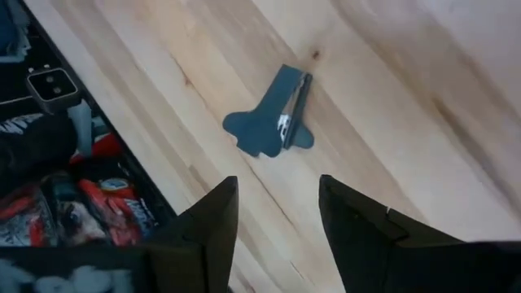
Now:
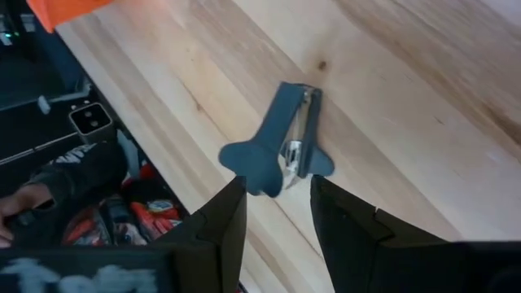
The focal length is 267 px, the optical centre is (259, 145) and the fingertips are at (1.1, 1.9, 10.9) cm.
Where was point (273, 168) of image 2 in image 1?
[272, 135]
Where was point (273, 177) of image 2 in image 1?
[272, 143]
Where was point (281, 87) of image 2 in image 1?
[281, 69]
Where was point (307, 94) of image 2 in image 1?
[301, 77]
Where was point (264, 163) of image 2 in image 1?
[265, 131]
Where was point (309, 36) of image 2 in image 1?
[308, 29]
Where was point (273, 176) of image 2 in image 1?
[272, 142]
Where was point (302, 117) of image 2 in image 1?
[294, 96]
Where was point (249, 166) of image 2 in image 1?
[251, 132]
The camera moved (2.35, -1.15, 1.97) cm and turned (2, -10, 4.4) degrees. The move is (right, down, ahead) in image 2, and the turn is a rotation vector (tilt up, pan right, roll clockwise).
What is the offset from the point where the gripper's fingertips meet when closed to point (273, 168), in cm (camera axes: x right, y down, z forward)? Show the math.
Match in image 1: (272, 135)
Lens distortion: small
Without the rotation = (272, 135) rotated by (-2, 10, -4.4) degrees = (319, 141)
Parallax in x = 319 - 273 = 46 px
Pixels from centre = 319 - 259 = 60 px
Depth = (focal length * move right - pixels from centre * move ahead) / parallax = (267 * 2.35 - 60 * 1.97) / 46 = (627.45 - 118.2) / 46 = 509.25 / 46 = 11.1 cm
Right of the camera = (x - centre x) * depth / focal length = (273 - 259) * 11.1 / 267 = 0.6 cm
Down from the camera = (y - centre y) * depth / focal length = (168 - 145) * 11.1 / 267 = 1.0 cm
Offset = (right, down, depth) - fingertips = (0.6, 1.0, 11.1) - (1.1, 1.9, 10.9) = (-0.5, -0.9, 0.2) cm
Would closing now pinch that exact spot? yes
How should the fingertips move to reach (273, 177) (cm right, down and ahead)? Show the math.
Match in image 1: (272, 143)
Lens distortion: small
Without the rotation = (272, 143) rotated by (-2, 10, -4.4) degrees = (320, 150)
Parallax in x = 320 - 273 = 47 px
Pixels from centre = 320 - 259 = 61 px
Depth = (focal length * move right - pixels from centre * move ahead) / parallax = (267 * 2.35 - 61 * 1.97) / 47 = (627.45 - 120.17) / 47 = 507.28 / 47 = 10.8 cm
Right of the camera = (x - centre x) * depth / focal length = (273 - 259) * 10.8 / 267 = 0.6 cm
Down from the camera = (y - centre y) * depth / focal length = (177 - 145) * 10.8 / 267 = 1.3 cm
Offset = (right, down, depth) - fingertips = (0.6, 1.3, 10.8) - (1.1, 1.9, 10.9) = (-0.5, -0.6, -0.1) cm
Would closing now pinch that exact spot? yes
